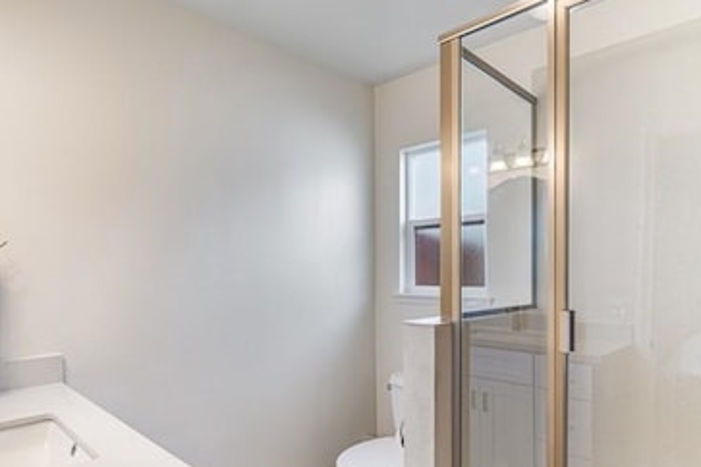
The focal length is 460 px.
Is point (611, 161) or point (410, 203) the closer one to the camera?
point (611, 161)

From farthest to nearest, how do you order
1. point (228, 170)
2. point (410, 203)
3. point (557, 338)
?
point (410, 203) > point (228, 170) > point (557, 338)

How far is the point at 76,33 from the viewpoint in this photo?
1848mm

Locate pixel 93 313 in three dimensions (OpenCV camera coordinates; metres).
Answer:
(-1.01, 0.32, 1.77)

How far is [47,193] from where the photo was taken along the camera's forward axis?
1708mm

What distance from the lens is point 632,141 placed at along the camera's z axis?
6.47 ft

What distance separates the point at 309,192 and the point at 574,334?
1.57 m

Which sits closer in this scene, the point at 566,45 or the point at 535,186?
the point at 566,45

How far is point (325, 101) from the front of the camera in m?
2.75

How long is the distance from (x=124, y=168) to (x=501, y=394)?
68.7 inches

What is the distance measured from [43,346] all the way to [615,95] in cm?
245

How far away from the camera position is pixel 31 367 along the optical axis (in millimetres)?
1593

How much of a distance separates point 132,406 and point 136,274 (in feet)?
1.79

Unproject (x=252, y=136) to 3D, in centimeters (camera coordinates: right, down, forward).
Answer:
(-49, -46, 236)

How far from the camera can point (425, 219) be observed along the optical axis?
290 centimetres

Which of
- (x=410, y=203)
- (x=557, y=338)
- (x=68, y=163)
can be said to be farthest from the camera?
(x=410, y=203)

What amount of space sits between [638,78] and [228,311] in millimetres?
2024

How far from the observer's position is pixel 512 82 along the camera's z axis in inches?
84.2

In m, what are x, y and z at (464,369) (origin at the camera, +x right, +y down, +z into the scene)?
(0.40, 0.49, 1.61)

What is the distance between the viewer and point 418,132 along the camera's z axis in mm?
2855

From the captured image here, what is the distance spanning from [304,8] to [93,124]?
1.05 m

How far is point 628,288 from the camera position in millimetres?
1899

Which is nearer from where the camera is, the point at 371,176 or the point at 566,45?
the point at 566,45
